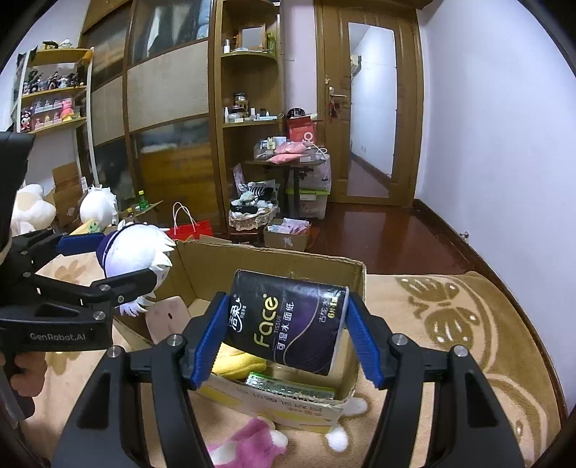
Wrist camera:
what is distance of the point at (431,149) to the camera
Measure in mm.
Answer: 1468 mm
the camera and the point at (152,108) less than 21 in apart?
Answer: no
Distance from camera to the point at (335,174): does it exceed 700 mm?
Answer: yes
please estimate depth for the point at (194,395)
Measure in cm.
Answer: 18.5 cm
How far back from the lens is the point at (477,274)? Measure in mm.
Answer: 396 mm
